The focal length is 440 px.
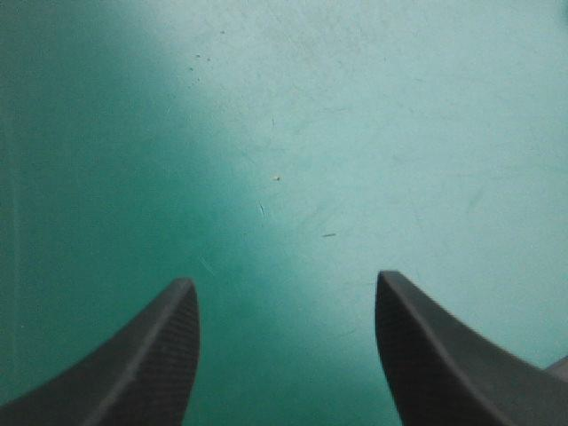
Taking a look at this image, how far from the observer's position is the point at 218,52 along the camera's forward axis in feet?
1.209

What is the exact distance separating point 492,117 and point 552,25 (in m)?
0.091

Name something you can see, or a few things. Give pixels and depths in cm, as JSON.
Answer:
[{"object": "bare teal-green cover", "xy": [355, 133], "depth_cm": 32.3}]

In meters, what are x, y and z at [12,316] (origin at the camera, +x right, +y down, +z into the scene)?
(-0.188, 0.088, 0.312)

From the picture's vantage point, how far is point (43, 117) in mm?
370

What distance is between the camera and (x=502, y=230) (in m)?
0.282

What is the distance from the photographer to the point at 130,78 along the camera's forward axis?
0.373 meters

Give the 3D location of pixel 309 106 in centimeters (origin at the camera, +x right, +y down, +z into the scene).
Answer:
(2.2, -6.5, 33.7)

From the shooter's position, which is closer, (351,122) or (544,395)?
(544,395)

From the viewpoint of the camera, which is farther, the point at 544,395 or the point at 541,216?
the point at 541,216

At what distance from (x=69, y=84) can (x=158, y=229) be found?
161 millimetres

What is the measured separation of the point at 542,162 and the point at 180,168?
0.830ft

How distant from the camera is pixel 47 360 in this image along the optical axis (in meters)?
0.297

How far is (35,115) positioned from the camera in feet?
1.220

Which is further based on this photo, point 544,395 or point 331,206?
point 331,206

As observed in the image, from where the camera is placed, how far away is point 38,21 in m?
0.407

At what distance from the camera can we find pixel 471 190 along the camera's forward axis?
294 mm

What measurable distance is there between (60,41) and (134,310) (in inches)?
10.02
